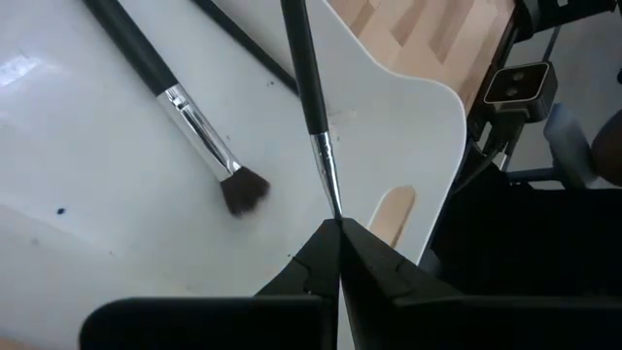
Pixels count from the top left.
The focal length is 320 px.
What's the distance to the spot at [308, 52] from the camera position? Answer in a sentence.
I'd estimate 90 mm.
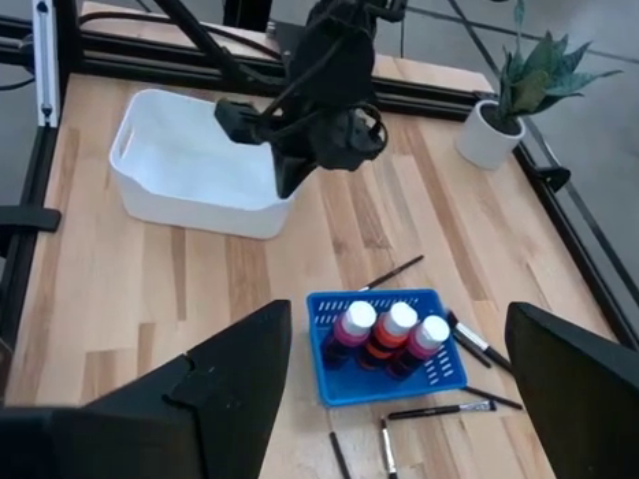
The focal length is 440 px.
What's the distance to the spot at [230, 467] from the camera position? Answer in a sentence.
I'd estimate 72 mm.
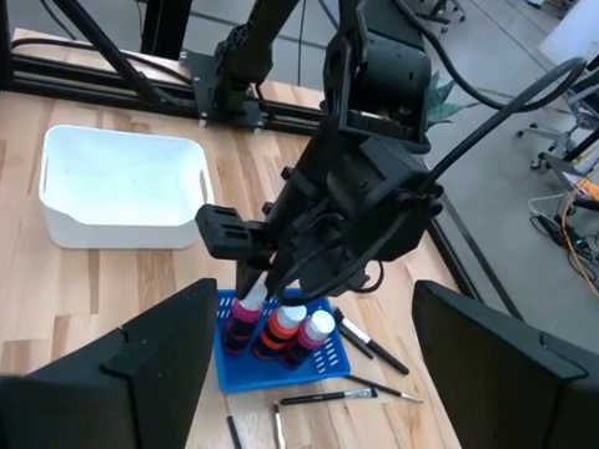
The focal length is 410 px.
What's the distance to the spot at [293, 402] from the camera position? Answer in a sentence.
I'd estimate 472 mm.
